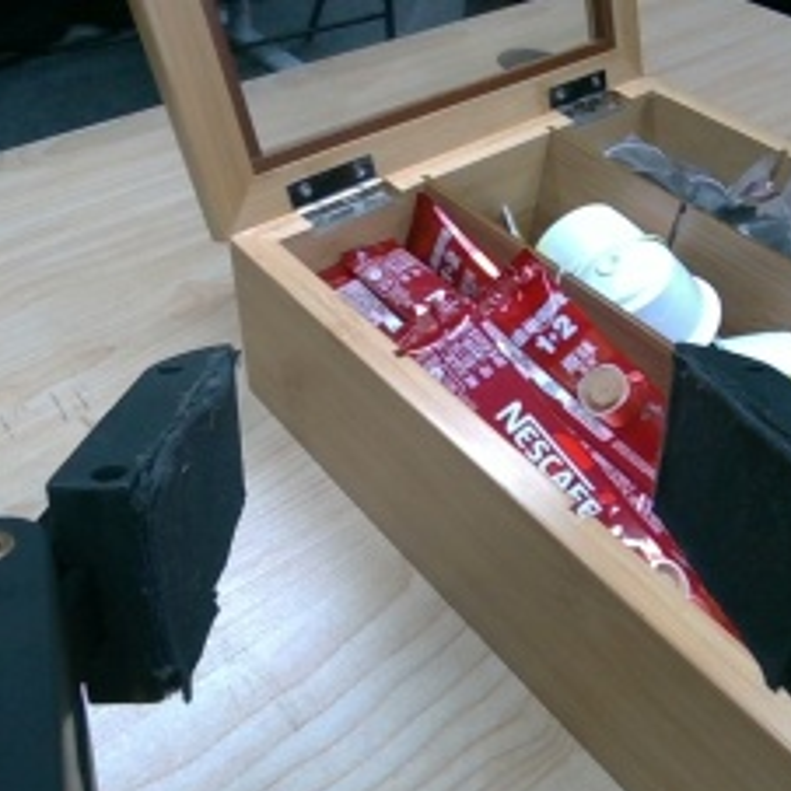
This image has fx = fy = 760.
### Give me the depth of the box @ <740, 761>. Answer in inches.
Its depth is about 6 in.

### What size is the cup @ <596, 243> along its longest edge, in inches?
around 3 in

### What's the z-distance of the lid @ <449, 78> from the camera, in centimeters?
31 cm from the camera.

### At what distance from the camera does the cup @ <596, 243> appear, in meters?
0.28 m, roughly.

